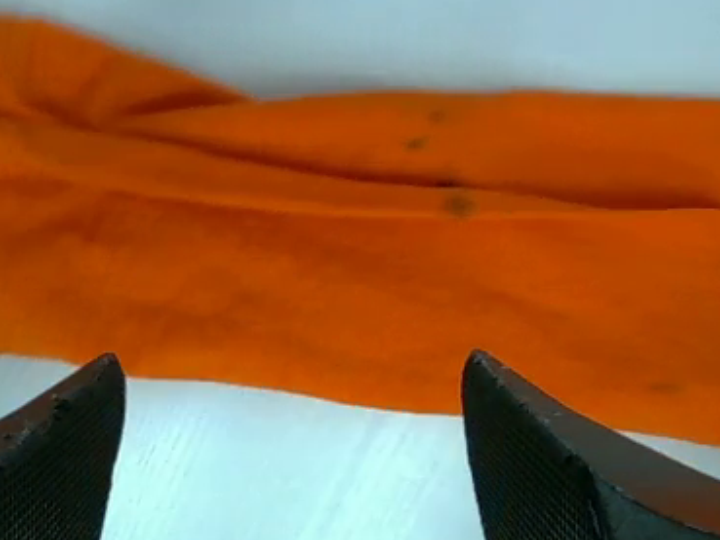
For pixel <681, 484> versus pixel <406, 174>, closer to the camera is pixel <681, 484>.
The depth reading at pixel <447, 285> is 32 cm.
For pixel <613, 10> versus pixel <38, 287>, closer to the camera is pixel <38, 287>.
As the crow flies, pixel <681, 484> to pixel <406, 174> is 23 cm.
